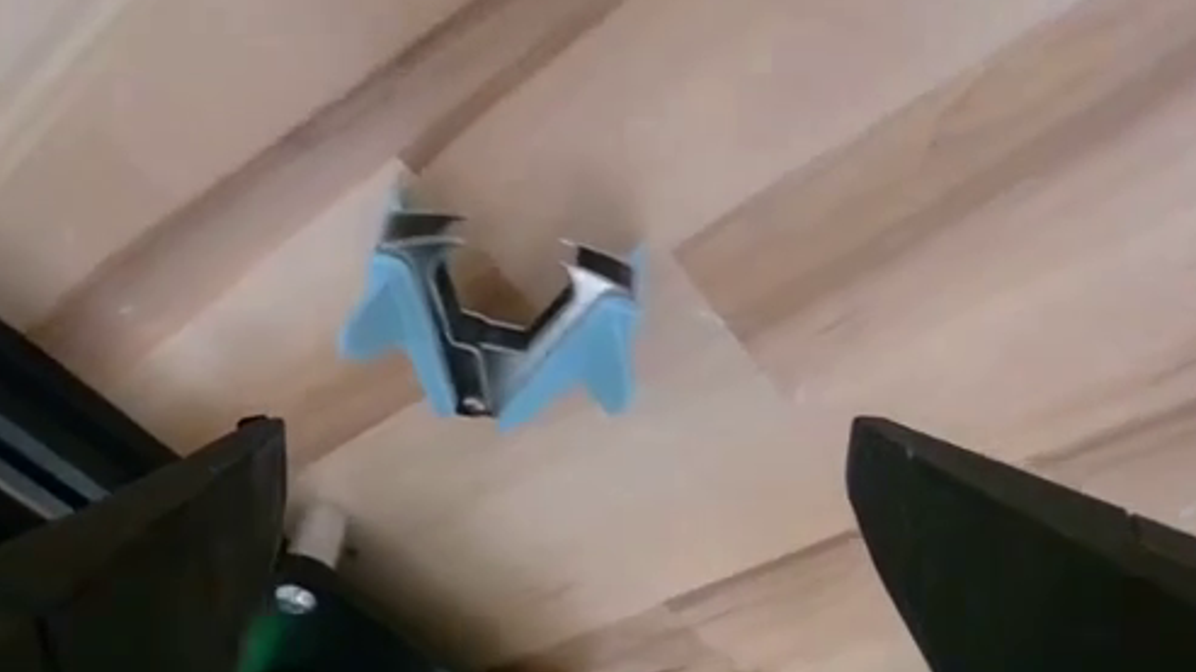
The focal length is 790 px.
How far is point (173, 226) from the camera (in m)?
0.165
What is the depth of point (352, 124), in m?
0.150
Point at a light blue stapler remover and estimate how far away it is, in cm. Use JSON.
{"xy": [496, 367], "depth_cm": 15.6}
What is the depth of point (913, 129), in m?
0.137
